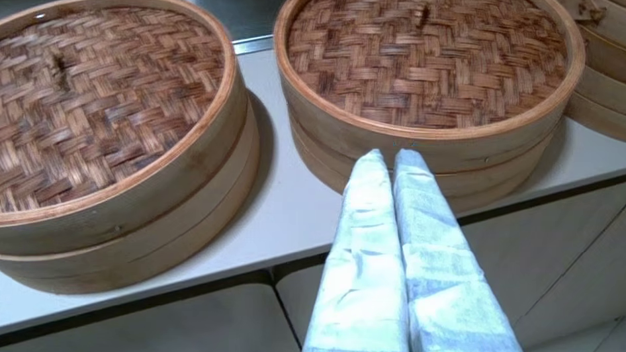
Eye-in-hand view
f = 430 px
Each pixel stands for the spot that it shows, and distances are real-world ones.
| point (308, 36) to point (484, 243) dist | 27 cm. |
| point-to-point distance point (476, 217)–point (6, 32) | 45 cm. |
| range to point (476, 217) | 38 cm. |
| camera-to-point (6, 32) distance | 39 cm. |
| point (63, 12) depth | 40 cm. |
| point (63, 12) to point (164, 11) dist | 9 cm. |
